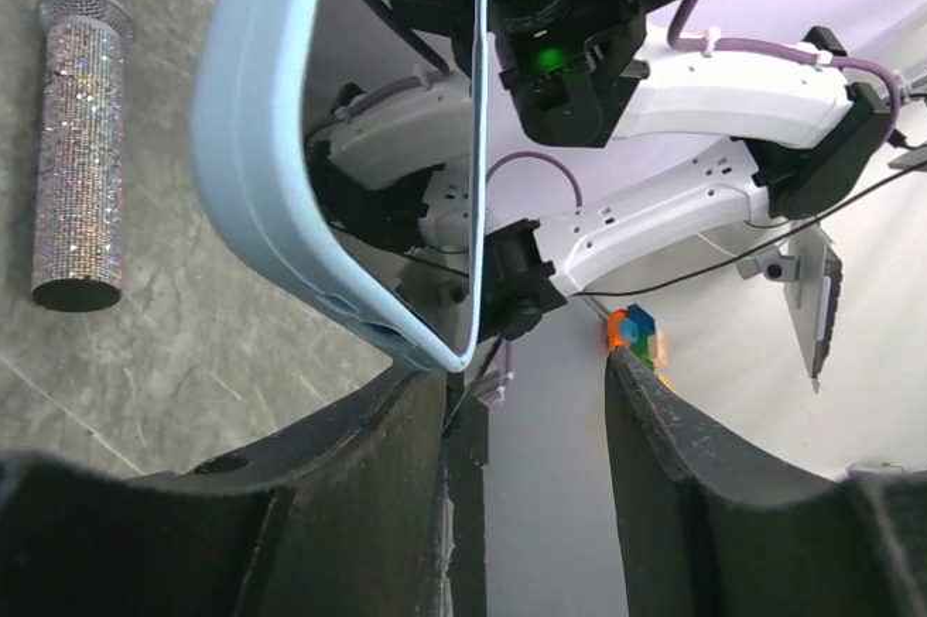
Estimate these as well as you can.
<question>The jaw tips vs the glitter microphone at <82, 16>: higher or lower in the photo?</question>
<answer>Lower</answer>
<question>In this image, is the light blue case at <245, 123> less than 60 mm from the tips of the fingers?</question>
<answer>No</answer>
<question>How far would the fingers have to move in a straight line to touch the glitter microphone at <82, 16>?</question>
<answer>414 mm</answer>
